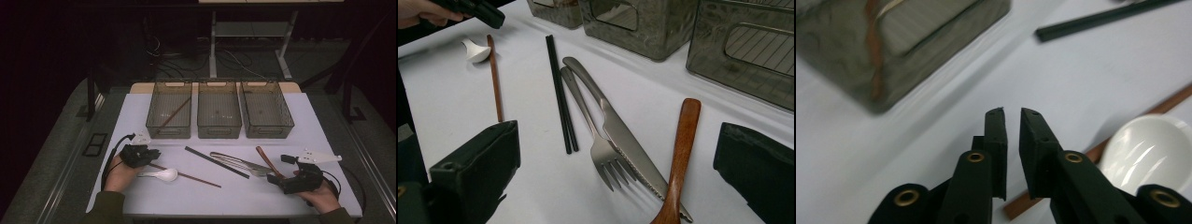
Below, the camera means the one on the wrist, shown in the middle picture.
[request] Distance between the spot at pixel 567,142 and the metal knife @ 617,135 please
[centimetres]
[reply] Roughly 4.7cm
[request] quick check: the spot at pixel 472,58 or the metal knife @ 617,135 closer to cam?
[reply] The metal knife @ 617,135
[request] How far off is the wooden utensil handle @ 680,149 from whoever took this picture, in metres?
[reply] Roughly 0.157m
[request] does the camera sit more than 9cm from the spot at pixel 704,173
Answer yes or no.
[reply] Yes
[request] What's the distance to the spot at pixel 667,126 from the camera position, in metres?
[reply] Roughly 0.181m
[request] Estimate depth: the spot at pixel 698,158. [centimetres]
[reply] Roughly 15.6cm
